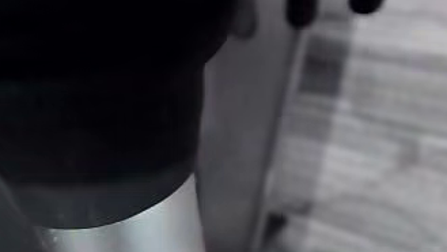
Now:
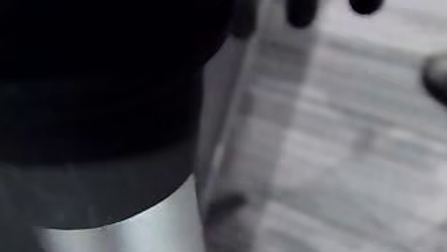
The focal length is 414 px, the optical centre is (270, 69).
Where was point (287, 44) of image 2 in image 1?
[322, 58]
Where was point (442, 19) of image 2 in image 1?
out of view
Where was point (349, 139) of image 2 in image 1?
[392, 152]
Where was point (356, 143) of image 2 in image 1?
[400, 156]
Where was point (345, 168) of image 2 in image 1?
[390, 182]
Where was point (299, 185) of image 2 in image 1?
[342, 203]
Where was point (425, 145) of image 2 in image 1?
out of view
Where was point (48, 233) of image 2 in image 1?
on the gripper
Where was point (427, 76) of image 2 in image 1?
out of view
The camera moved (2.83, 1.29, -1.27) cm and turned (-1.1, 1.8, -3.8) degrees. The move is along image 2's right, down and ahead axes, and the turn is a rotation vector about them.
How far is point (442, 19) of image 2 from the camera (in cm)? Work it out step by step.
Same point in image 1: out of view, so can't triangulate
Depth ≈ 55.7 cm
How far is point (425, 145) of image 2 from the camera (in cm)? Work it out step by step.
Same point in image 1: out of view, so can't triangulate
Depth ≈ 55.4 cm
